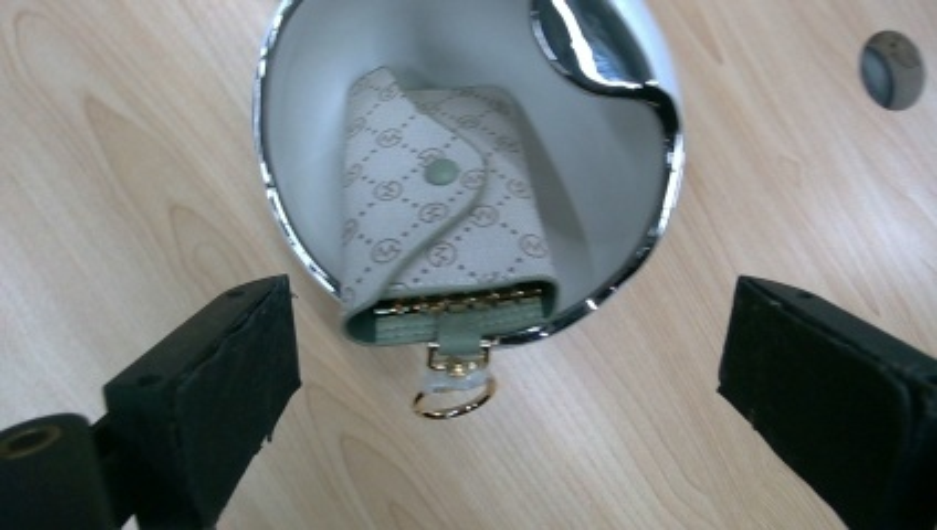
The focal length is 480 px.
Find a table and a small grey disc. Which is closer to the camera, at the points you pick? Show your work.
Table: pixel (133, 133), depth ≈ 20.5 cm
Small grey disc: pixel (891, 69), depth ≈ 29.0 cm
Comparison: 20.5 < 29.0
Closer to the camera: table
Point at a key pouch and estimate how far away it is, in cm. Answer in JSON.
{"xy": [443, 237], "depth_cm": 14.0}
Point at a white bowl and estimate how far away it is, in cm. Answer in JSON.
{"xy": [617, 142], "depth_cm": 14.3}
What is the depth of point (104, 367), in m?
0.200
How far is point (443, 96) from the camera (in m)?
0.187
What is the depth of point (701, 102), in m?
0.261
